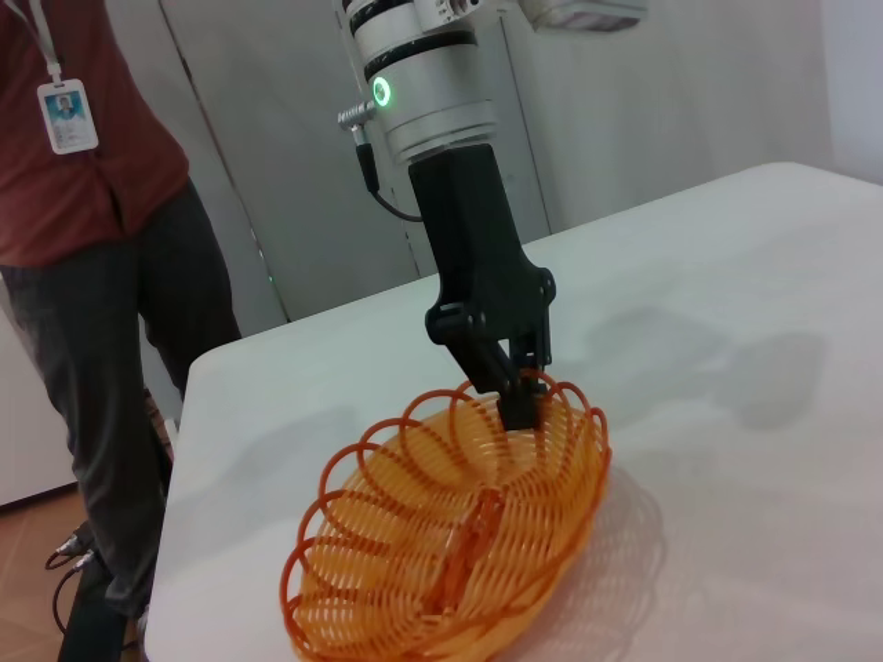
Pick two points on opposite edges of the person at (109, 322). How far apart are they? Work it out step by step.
Real span ≈ 31.3 cm
Edges: (27, 335), (231, 304)
Span in the image = √((231 - 27)² + (335 - 304)²) = 206 px
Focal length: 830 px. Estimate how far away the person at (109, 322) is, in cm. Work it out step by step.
Depth = focal length · real span / span in the image = 830 · 31.3 / 206 = 126.1 cm
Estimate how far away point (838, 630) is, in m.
0.323
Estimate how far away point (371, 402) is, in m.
0.577
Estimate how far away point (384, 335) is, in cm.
67.5
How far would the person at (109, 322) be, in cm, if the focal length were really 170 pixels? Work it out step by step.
Depth = focal length · real span / span in the image = 170 · 31.3 / 206 = 25.8 cm
